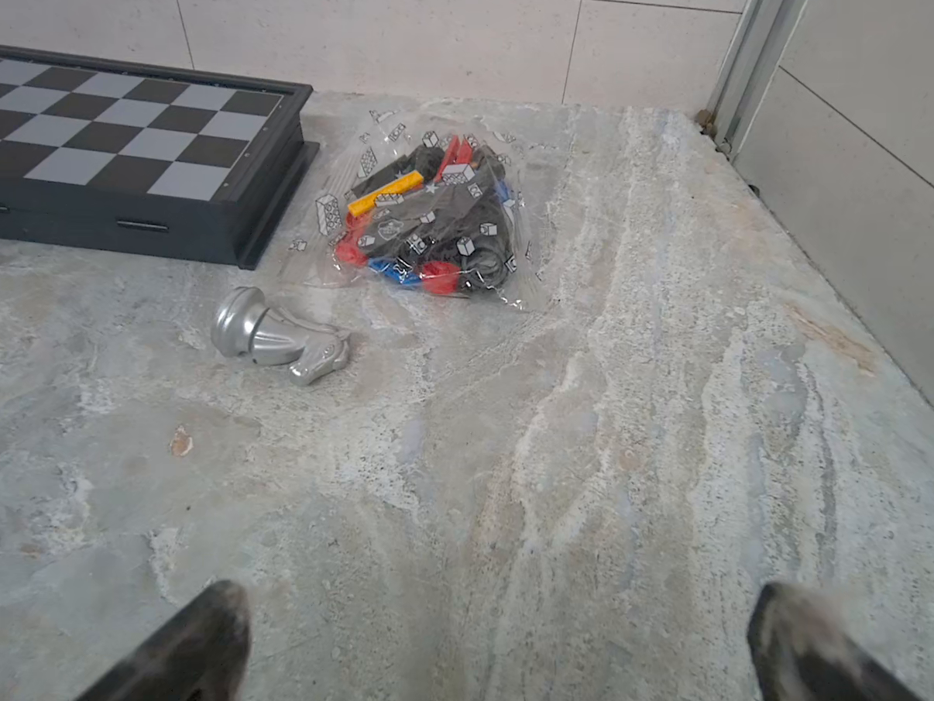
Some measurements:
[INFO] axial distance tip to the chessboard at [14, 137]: 21 centimeters
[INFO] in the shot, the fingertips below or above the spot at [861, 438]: below
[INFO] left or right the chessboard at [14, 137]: left
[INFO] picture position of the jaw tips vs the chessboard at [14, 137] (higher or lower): lower
